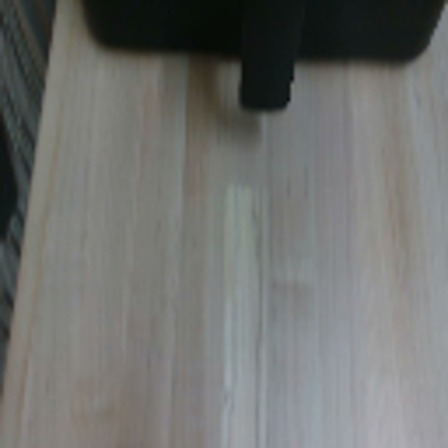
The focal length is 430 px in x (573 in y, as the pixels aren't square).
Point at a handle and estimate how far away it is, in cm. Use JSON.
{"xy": [267, 71], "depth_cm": 28.4}
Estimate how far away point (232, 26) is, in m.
0.344
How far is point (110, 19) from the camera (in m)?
0.344
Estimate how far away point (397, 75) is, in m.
0.366
